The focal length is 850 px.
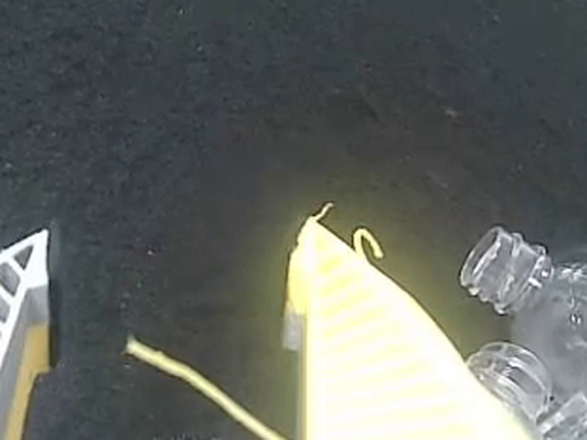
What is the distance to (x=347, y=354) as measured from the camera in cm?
11.1

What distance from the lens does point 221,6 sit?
273 millimetres

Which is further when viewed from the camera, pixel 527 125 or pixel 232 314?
pixel 527 125

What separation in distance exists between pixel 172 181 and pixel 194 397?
5.9 centimetres

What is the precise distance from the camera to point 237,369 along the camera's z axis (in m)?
0.21

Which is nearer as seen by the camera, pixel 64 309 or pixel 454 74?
pixel 64 309

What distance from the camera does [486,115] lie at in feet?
0.95

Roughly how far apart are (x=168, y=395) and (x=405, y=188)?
3.85 inches

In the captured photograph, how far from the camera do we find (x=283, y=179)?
0.811 ft

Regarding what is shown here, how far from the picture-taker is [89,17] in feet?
0.82

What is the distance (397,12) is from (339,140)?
66 millimetres

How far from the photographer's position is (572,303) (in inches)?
8.43

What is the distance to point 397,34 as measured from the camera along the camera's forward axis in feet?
0.97

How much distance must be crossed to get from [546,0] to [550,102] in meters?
0.05

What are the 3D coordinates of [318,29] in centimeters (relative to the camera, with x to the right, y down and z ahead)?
(0.9, -6.3, 28.3)

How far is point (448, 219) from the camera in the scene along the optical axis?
10.24 inches

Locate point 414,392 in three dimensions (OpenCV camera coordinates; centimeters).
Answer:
(1.3, 1.9, 10.4)

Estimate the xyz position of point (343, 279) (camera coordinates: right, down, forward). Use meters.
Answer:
(0.007, 0.008, 0.126)

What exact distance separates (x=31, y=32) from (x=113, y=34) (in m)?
0.03
